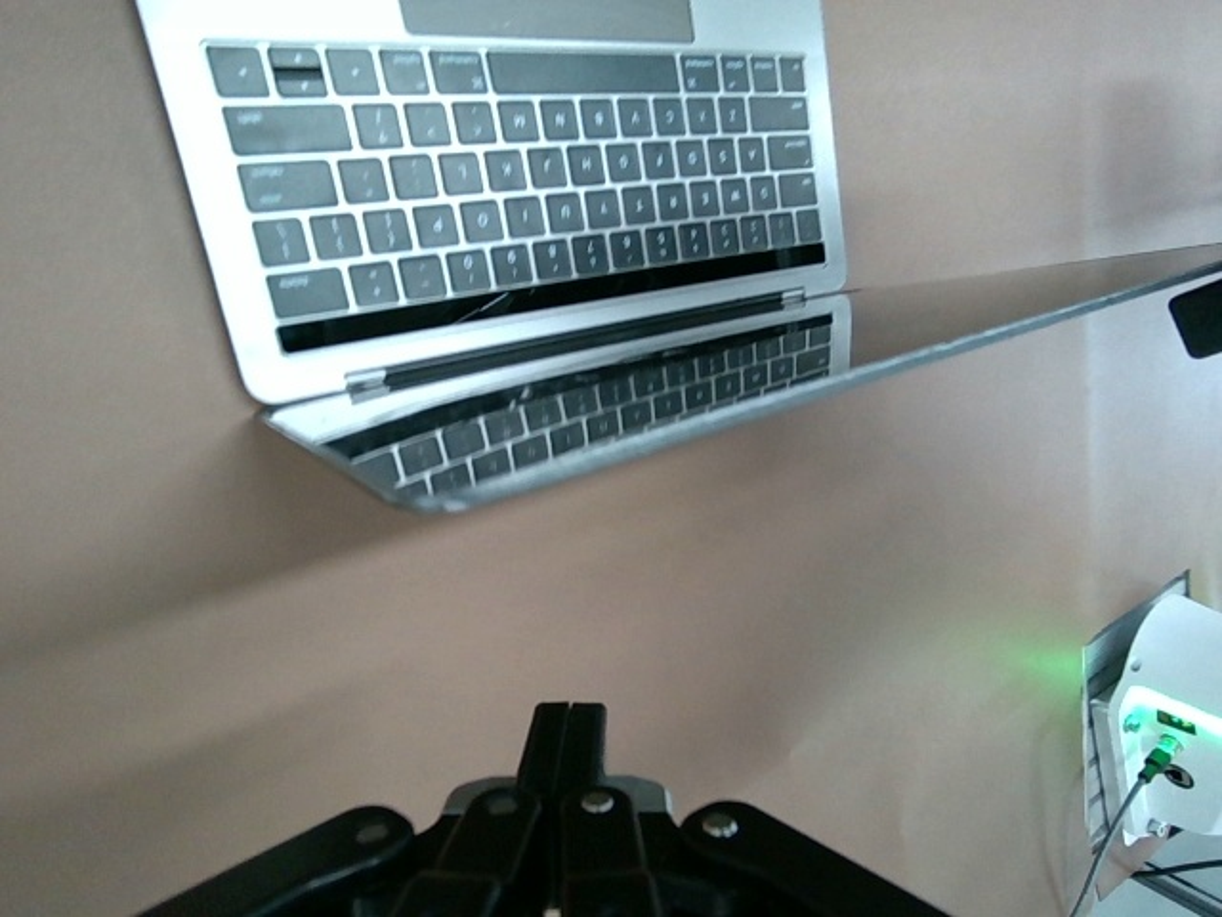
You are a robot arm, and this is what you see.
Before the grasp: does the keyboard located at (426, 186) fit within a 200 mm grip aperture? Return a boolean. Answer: True
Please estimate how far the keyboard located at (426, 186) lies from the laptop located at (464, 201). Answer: Roughly 16 mm.
